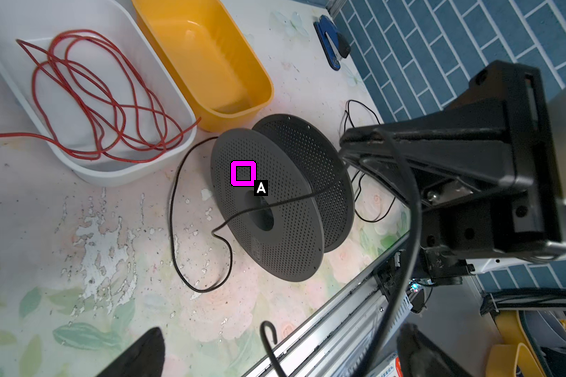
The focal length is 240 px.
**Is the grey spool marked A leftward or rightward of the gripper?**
My answer: left.

